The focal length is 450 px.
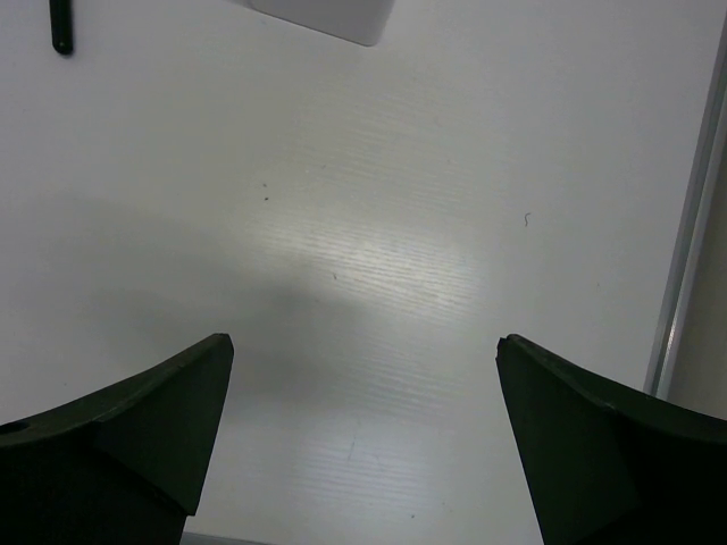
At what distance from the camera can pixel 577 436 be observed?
93 mm

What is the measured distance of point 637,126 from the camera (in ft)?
1.12

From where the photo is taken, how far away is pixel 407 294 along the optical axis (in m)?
0.32

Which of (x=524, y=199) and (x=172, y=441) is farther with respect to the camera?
(x=524, y=199)

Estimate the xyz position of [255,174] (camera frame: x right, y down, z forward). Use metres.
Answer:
(-0.078, -0.069, 0.298)

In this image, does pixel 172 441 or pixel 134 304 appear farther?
pixel 134 304

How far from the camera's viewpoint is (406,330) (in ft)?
1.04

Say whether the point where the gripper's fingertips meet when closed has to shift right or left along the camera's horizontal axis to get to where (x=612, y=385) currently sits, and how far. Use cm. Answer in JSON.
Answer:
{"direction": "right", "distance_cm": 5.6}

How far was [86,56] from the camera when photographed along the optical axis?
280mm

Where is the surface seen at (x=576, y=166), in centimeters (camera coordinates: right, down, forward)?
(15.4, -8.4, 33.3)

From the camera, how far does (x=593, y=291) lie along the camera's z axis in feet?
1.11

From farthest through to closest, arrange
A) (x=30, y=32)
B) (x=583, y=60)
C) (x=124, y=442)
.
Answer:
(x=583, y=60) > (x=30, y=32) > (x=124, y=442)

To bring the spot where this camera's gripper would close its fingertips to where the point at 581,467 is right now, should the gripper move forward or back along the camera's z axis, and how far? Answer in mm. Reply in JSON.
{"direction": "back", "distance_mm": 57}

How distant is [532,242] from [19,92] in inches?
13.89

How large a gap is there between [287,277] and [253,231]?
38mm

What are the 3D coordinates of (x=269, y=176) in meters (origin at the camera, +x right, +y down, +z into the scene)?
(-0.068, -0.068, 0.299)

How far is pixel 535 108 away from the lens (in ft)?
1.07

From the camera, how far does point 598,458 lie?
0.278 ft

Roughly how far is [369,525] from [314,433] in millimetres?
79

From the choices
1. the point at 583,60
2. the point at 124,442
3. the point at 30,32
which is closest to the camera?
the point at 124,442

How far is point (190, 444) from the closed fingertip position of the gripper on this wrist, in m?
0.06

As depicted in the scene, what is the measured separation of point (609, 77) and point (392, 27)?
0.17 m

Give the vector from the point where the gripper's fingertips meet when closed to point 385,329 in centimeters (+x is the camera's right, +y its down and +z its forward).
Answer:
(1.2, 1.5, 16.4)

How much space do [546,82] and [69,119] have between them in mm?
327

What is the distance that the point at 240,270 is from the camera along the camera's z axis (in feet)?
0.97

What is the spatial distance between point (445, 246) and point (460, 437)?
0.455 feet
